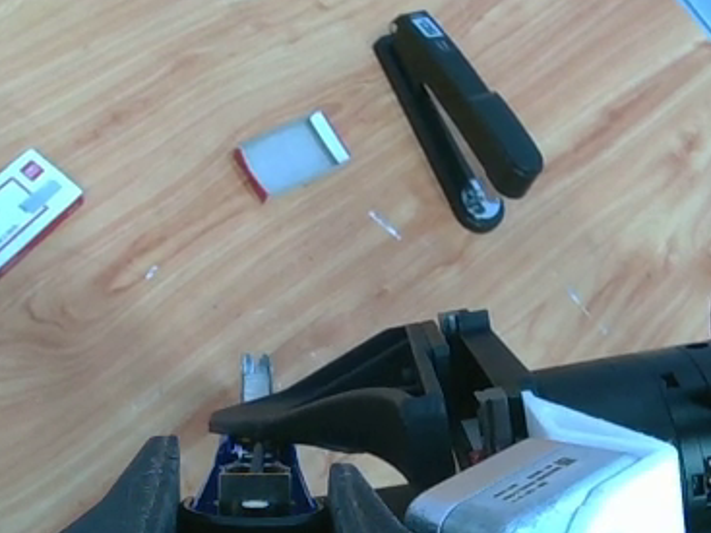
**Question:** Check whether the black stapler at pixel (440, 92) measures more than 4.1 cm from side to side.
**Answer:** yes

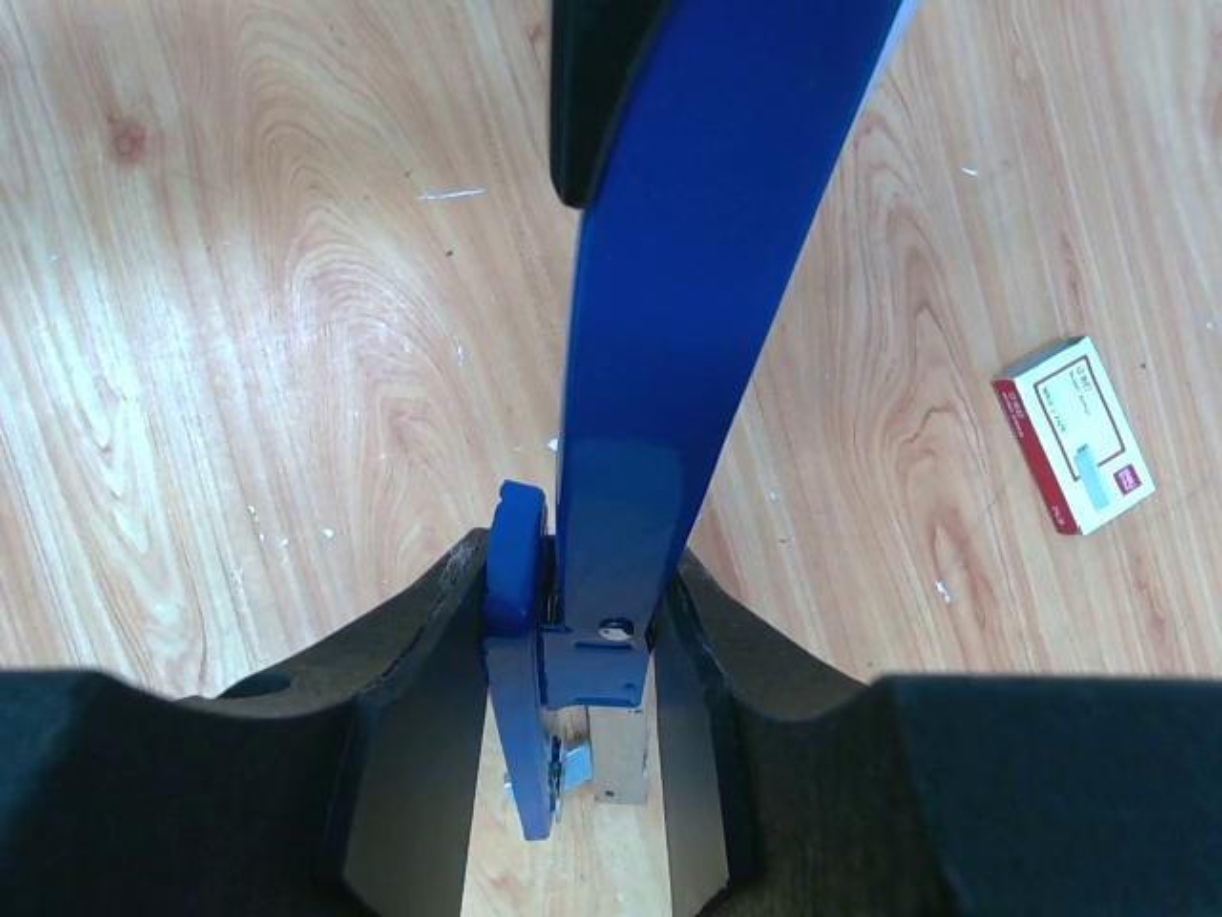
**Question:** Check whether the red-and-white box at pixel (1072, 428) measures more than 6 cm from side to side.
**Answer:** no

